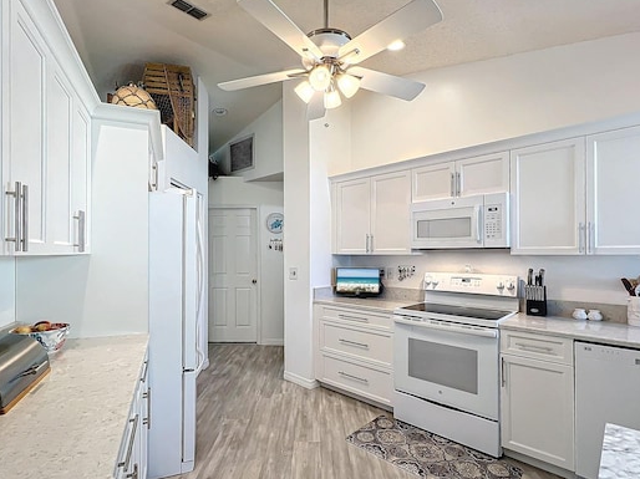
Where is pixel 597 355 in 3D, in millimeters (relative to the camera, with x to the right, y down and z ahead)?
(1539, 650, 2068)

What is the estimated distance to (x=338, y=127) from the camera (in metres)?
4.08

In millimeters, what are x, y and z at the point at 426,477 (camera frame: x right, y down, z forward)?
(646, 1452, 2176)

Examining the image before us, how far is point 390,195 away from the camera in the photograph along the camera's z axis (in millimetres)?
3517

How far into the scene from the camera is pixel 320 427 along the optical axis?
280 cm

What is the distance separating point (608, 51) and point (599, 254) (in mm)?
1440

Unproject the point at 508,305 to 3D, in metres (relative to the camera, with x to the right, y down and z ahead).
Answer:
(1.51, 0.54, 2.97)

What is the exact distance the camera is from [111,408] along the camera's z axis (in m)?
1.18

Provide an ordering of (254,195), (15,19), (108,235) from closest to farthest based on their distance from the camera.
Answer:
(15,19), (108,235), (254,195)

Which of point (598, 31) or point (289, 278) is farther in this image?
point (289, 278)

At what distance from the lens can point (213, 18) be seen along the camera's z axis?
8.97ft

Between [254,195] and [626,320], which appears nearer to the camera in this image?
[626,320]

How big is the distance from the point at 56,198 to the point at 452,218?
2678 mm

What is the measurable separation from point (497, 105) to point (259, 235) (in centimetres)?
342

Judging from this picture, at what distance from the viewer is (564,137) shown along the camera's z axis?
2.54 m

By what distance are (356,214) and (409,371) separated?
161 centimetres

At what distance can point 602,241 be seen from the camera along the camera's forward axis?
2.38 meters

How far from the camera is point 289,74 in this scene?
6.98 feet

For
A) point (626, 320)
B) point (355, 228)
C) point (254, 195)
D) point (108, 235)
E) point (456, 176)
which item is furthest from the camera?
point (254, 195)

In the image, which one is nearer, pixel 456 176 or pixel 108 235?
pixel 108 235

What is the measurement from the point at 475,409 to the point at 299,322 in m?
1.83

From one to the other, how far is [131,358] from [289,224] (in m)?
2.42

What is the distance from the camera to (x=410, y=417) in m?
2.84
